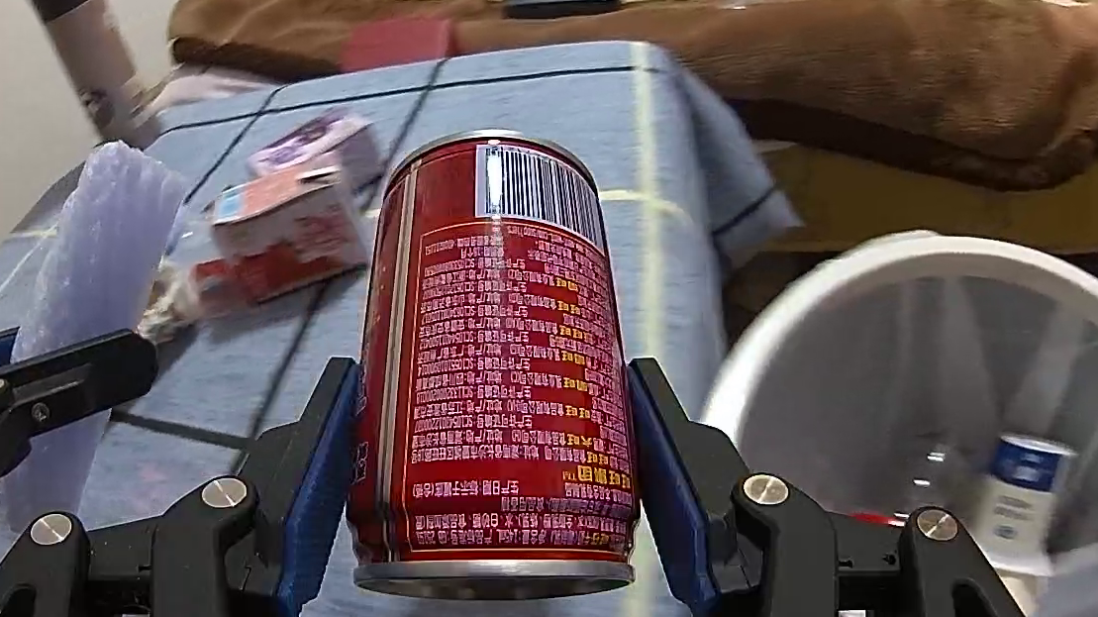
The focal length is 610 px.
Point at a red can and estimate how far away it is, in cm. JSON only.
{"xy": [491, 480], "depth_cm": 8.3}
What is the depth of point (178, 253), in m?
0.36
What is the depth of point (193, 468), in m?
0.22
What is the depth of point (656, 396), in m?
0.10
